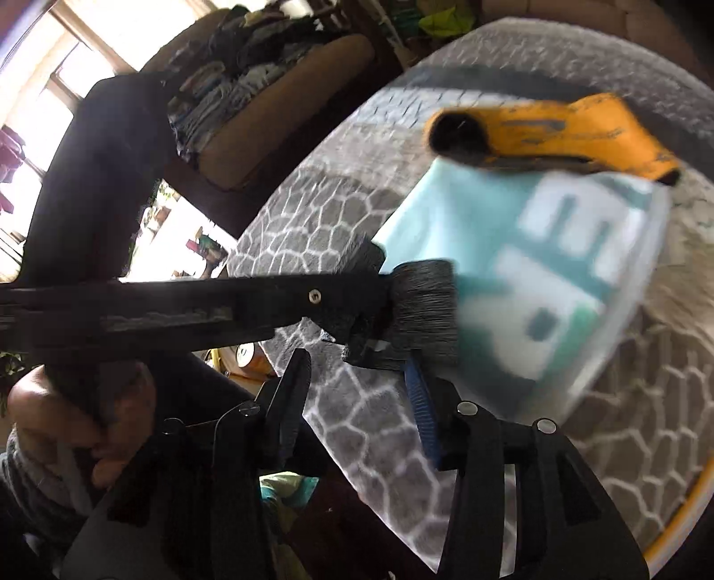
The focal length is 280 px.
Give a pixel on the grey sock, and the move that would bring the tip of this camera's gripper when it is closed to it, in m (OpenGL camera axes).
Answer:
(423, 308), offset (0.031, 0.027, 0.002)

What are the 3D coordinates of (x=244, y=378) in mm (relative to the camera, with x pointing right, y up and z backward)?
(-269, -221, -616)

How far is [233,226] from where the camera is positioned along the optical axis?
29.12 inches

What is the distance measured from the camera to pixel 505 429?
7.0cm

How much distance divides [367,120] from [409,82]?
108 millimetres

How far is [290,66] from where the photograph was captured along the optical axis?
2.213 feet

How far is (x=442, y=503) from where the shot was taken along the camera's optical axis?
10.8cm

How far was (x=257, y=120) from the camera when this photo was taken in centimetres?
64.2

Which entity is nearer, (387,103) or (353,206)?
(353,206)

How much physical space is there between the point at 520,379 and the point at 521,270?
0.191 feet

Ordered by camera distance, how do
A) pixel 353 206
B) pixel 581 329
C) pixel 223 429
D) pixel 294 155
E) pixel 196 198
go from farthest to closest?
pixel 294 155, pixel 196 198, pixel 353 206, pixel 581 329, pixel 223 429

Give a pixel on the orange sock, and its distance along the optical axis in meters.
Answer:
(557, 130), 0.157 meters

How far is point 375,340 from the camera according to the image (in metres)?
0.138

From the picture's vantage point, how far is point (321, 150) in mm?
326

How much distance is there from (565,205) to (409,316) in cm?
11.1

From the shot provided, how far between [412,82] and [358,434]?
0.433 metres

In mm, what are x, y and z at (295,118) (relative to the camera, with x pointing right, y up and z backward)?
(-172, 496, -687)

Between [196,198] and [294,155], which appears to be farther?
[294,155]

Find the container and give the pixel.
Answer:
(642, 286)

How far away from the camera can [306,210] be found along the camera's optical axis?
0.275 m
